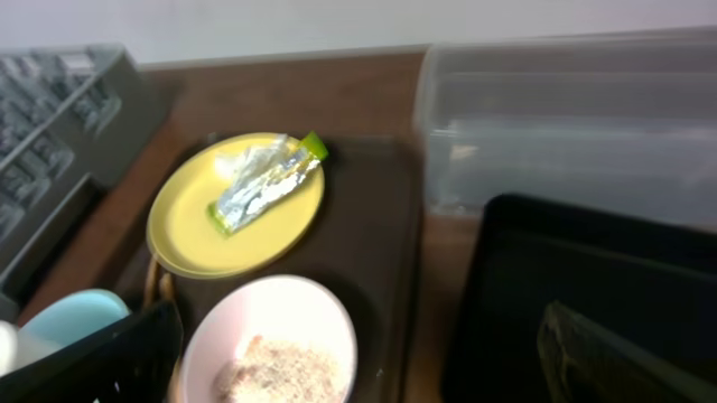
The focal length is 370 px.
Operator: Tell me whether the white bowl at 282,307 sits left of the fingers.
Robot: yes
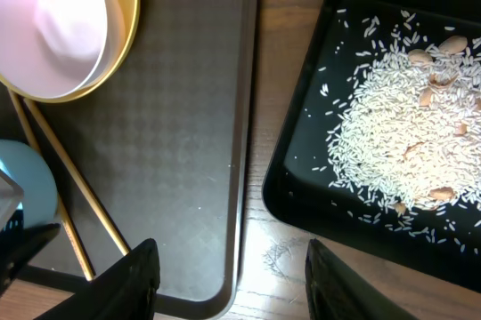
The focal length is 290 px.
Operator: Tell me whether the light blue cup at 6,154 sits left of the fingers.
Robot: yes
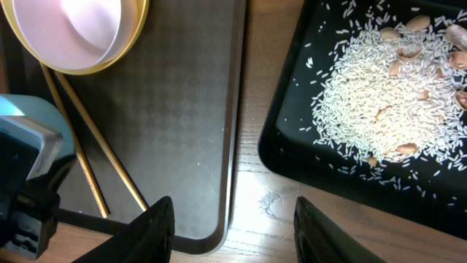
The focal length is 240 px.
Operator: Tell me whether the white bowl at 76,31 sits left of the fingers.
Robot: yes
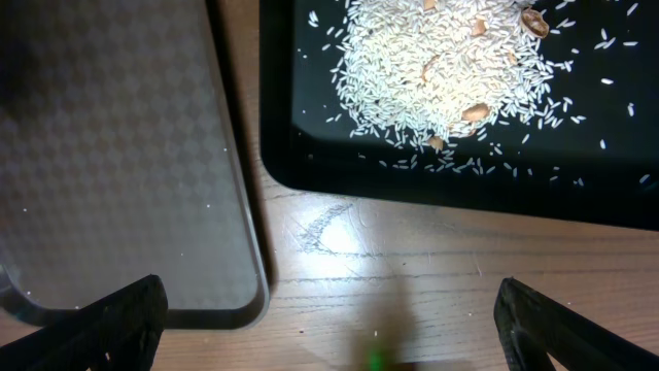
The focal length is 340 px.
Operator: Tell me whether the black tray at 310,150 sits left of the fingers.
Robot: yes
